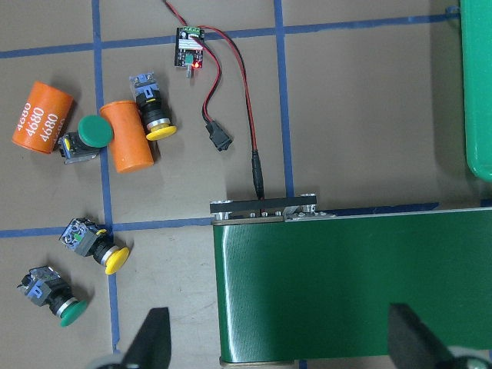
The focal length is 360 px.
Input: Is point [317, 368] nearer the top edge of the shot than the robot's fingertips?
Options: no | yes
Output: no
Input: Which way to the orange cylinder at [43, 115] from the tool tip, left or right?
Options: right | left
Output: left
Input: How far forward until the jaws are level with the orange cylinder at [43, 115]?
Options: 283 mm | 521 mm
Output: 283 mm
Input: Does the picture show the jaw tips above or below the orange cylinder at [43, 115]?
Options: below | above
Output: below
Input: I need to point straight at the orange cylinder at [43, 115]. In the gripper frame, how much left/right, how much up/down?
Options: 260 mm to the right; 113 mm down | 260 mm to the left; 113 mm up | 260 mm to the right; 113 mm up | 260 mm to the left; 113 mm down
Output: 260 mm to the left; 113 mm up
